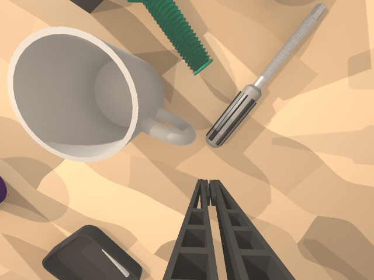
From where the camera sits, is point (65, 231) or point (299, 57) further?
point (65, 231)

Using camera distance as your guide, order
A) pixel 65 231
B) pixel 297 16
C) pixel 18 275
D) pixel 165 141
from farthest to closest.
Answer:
pixel 18 275
pixel 65 231
pixel 297 16
pixel 165 141

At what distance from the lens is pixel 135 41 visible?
5.98 inches

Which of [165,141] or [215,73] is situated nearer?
[165,141]

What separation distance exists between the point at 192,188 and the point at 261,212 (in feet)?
0.28

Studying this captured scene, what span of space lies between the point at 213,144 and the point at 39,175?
0.20 m

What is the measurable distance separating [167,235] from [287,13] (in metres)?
0.26

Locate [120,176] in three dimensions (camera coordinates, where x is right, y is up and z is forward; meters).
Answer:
(-0.075, -0.041, 0.194)

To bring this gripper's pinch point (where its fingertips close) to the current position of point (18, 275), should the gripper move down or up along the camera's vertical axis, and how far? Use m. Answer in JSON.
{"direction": "down", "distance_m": 0.174}

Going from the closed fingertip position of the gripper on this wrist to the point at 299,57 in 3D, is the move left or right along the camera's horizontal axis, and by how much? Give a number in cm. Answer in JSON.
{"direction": "right", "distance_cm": 8.6}

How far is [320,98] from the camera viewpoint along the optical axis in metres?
0.16

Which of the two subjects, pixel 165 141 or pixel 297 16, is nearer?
pixel 165 141

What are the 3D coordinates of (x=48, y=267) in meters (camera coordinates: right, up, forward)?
(-0.182, -0.168, 0.226)

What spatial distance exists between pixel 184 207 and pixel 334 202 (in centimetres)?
16.9

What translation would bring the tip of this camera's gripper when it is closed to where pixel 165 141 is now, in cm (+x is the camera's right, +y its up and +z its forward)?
(-2.5, 2.4, 1.1)

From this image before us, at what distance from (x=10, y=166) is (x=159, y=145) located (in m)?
0.17

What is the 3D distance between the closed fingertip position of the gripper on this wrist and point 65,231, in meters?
0.23

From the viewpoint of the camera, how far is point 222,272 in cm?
23.2

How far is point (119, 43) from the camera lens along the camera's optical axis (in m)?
0.15

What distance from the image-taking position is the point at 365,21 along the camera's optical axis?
13.9 cm

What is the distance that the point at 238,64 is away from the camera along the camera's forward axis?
15.3 centimetres

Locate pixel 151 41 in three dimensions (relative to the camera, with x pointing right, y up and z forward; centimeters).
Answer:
(-3.2, 8.7, 15.1)

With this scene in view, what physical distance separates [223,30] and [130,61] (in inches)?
3.69

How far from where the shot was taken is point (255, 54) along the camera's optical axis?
0.15 metres

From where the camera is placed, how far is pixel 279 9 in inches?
5.51

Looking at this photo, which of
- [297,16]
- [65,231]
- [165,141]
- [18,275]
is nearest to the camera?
[165,141]

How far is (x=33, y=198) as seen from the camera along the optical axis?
21.0cm
